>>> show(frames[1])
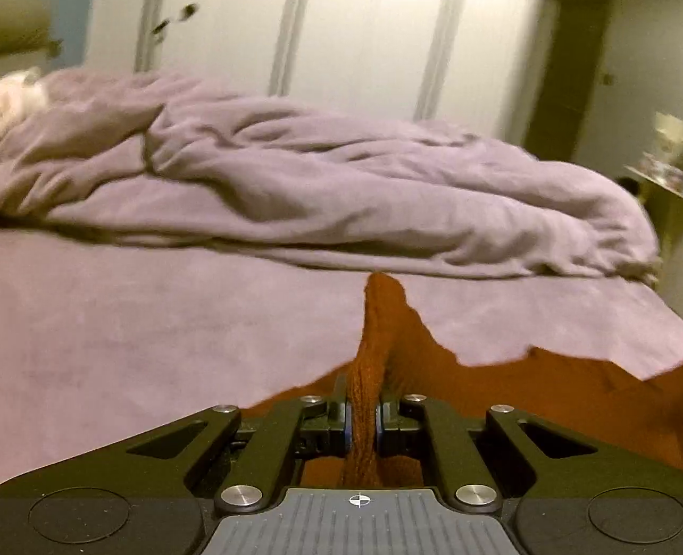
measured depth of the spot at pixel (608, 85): 230.7 centimeters
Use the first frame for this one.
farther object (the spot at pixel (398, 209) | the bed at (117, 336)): The spot at pixel (398, 209)
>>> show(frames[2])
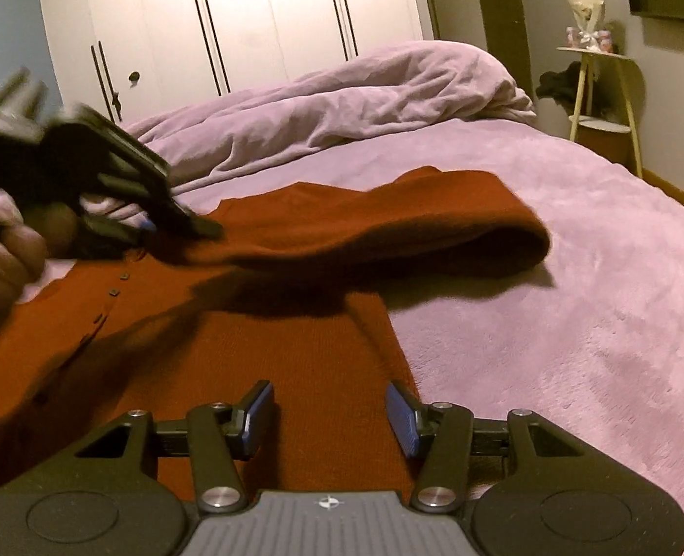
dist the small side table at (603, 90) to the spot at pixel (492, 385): 237.5 centimeters
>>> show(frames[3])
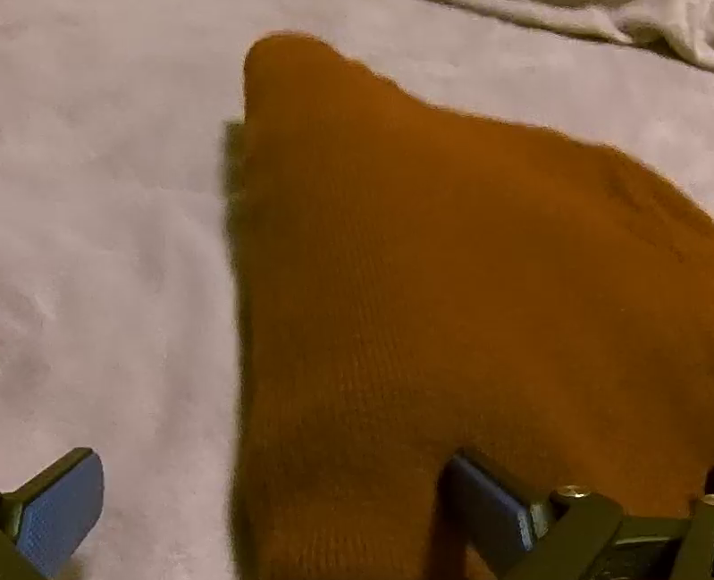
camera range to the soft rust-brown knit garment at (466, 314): 19.5 centimeters
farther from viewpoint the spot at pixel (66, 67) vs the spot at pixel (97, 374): The spot at pixel (66, 67)
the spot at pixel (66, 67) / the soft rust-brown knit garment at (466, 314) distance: 26.9 centimeters
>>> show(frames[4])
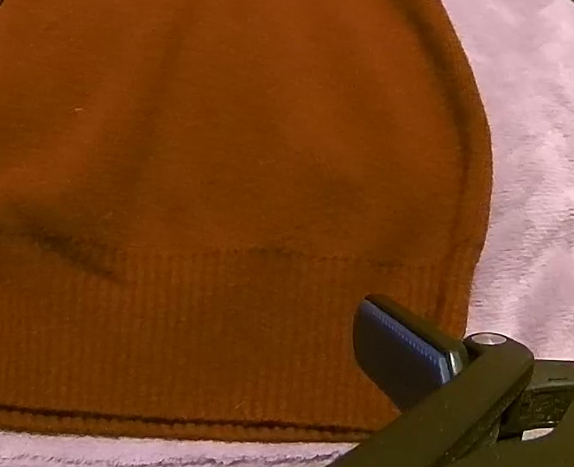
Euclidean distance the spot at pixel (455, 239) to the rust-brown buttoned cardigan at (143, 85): 14.5 centimeters
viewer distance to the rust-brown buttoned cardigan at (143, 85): 26.8 centimeters
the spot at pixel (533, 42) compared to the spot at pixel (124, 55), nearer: The spot at pixel (124, 55)
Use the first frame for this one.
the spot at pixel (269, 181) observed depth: 56.0 centimeters
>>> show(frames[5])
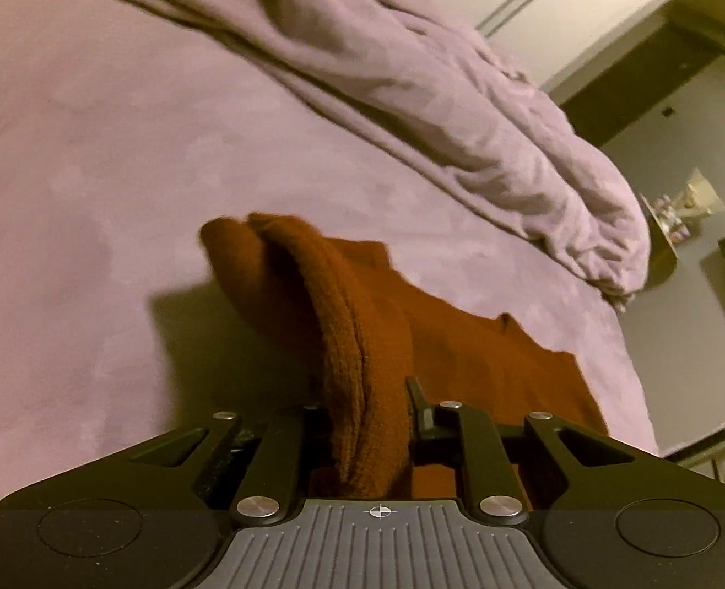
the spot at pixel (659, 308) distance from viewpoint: 186.6 centimeters
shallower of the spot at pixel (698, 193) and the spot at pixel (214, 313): The spot at pixel (214, 313)
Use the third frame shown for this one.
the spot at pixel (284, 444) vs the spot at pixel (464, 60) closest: The spot at pixel (284, 444)
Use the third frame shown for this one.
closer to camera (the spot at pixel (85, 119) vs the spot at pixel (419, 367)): The spot at pixel (419, 367)
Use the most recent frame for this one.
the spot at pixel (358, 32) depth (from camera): 41.0 centimeters
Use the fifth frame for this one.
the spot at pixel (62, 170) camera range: 19.7 centimeters
